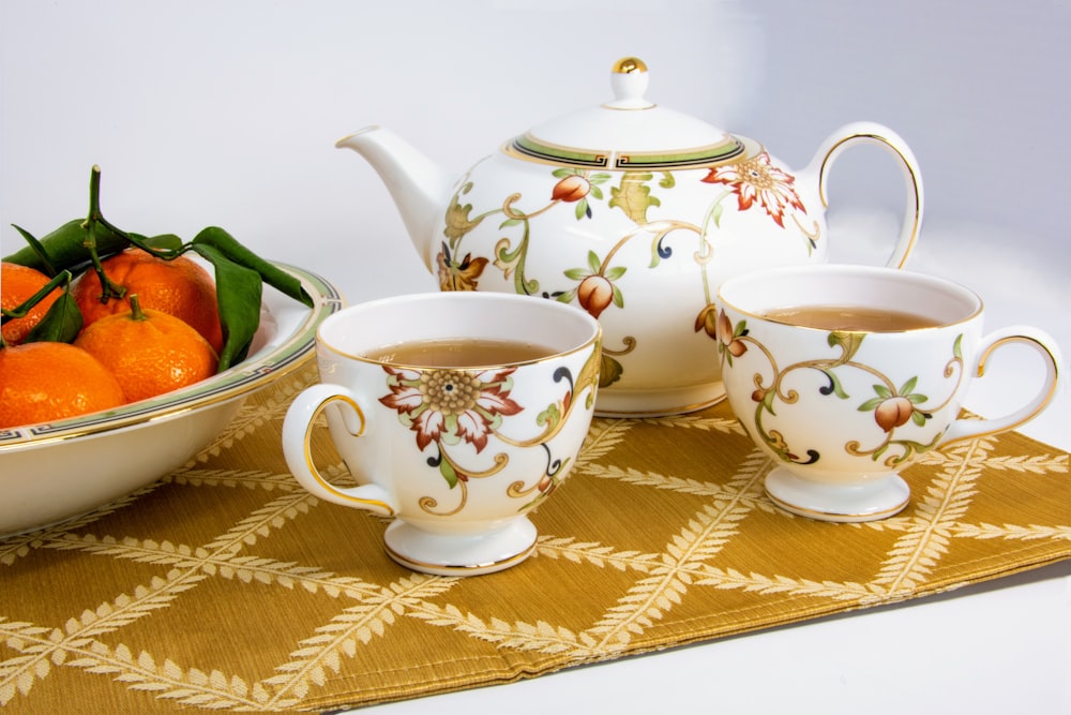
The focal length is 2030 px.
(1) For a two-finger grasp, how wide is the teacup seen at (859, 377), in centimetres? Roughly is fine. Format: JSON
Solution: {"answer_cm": 9}
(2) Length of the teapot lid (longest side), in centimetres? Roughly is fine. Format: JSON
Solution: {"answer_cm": 9}
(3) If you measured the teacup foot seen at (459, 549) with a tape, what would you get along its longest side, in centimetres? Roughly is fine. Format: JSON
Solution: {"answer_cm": 5}
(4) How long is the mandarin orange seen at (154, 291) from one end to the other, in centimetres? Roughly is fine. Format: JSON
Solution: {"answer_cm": 5}
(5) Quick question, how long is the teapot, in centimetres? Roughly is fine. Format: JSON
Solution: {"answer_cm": 22}
